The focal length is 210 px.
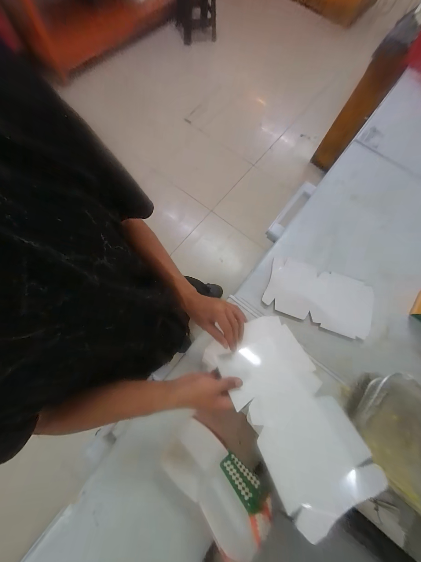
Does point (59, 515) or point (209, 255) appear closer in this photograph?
point (59, 515)

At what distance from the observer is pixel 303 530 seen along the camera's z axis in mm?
282

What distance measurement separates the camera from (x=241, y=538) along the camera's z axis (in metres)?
0.352

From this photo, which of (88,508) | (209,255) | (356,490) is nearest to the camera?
(356,490)

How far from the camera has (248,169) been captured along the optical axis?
6.299ft

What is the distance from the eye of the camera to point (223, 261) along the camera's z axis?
1649 millimetres

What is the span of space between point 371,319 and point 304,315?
20.2 cm

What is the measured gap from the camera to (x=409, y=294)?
637 mm

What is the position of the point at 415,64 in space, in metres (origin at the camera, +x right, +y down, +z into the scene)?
(0.941, -0.991, 0.958)

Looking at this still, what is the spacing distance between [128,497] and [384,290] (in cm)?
88.1

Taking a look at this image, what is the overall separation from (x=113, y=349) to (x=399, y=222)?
930 mm

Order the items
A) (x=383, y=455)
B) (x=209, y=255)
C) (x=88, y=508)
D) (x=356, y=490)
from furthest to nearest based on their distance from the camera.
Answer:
(x=209, y=255), (x=88, y=508), (x=383, y=455), (x=356, y=490)

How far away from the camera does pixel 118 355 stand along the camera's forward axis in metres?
0.346

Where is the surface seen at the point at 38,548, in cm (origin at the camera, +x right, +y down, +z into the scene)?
(-37.4, 58.2, 45.6)

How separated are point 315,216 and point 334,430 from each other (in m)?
0.614

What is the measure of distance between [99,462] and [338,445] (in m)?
0.542

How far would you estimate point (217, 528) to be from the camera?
373mm

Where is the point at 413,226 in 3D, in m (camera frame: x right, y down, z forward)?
(0.685, -0.185, 0.705)

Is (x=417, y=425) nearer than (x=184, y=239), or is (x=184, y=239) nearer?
(x=417, y=425)

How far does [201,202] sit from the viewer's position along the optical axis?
1784 millimetres

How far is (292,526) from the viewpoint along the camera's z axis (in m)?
0.491

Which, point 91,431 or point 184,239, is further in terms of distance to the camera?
point 184,239

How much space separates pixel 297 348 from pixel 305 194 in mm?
594
